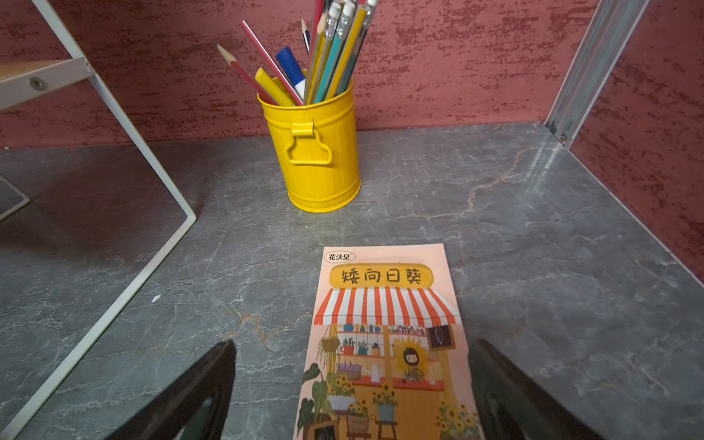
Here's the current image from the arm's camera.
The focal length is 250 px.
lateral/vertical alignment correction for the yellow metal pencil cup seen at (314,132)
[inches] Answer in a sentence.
Slide 1.2 inches to the left and 2.1 inches up.
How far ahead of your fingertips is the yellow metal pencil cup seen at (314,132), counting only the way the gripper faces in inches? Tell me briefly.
Around 6.1 inches to go.
